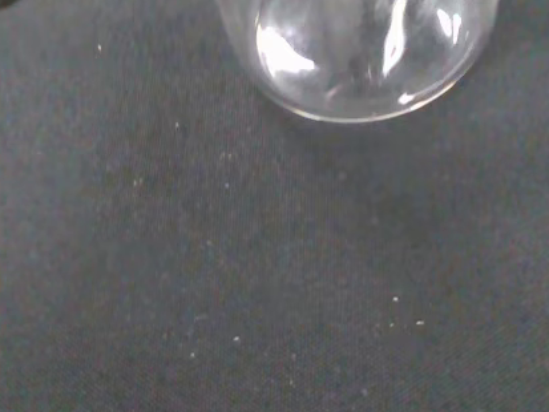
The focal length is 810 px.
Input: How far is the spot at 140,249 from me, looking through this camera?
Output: 18 cm
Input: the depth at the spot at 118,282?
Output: 17 cm
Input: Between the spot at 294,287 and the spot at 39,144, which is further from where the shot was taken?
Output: the spot at 39,144
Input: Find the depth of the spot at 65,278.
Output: 18 cm
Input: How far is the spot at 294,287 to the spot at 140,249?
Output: 4 cm
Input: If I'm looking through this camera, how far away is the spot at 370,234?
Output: 17 cm
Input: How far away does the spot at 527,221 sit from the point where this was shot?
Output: 17 cm
